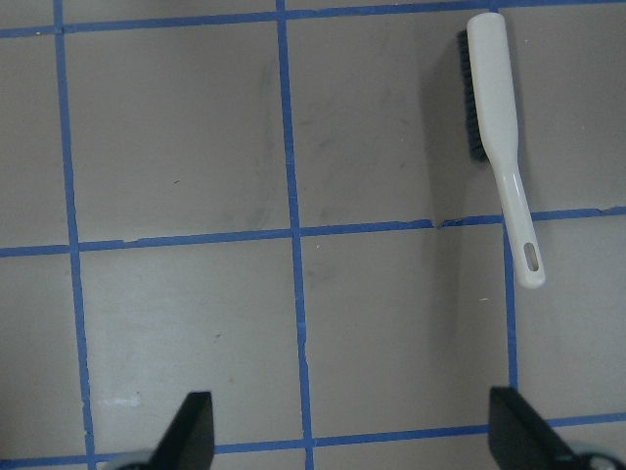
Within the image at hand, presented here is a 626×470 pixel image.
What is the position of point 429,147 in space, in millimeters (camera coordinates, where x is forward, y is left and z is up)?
(506, -124, 94)

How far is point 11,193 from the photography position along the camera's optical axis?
49.3 cm

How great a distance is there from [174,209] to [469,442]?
1.399ft

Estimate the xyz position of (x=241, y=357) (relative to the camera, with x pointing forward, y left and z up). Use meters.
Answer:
(0.508, 0.087, -0.141)

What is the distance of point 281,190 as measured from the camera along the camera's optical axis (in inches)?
19.78

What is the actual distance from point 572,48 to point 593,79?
4.2cm

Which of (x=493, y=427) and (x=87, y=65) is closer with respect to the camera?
(x=493, y=427)

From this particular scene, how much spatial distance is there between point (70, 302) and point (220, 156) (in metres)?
0.23

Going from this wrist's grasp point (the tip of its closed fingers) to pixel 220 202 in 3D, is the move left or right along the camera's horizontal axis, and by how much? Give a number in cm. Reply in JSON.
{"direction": "left", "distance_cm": 12.0}

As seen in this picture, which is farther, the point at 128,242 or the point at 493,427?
the point at 128,242

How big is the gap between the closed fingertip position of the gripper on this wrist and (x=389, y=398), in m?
0.38

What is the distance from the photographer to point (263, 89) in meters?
0.50

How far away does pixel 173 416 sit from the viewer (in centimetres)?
50.8

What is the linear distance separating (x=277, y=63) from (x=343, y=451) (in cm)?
44.3

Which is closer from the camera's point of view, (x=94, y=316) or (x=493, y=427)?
(x=493, y=427)

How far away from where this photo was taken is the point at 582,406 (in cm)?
52.1

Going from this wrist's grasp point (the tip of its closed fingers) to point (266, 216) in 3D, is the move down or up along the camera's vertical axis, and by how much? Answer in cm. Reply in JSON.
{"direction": "up", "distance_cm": 7.7}

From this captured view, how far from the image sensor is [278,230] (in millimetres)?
504

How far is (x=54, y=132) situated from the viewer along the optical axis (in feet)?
1.61

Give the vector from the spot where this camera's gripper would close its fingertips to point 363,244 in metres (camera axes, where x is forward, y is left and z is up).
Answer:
(0.348, -0.039, 0.046)

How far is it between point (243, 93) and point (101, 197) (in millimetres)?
193

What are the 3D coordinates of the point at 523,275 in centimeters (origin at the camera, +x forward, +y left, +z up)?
(42.2, -19.1, -4.1)

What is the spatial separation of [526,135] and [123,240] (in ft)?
1.52

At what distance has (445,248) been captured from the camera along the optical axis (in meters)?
0.51

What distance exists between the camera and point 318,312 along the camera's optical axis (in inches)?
20.02
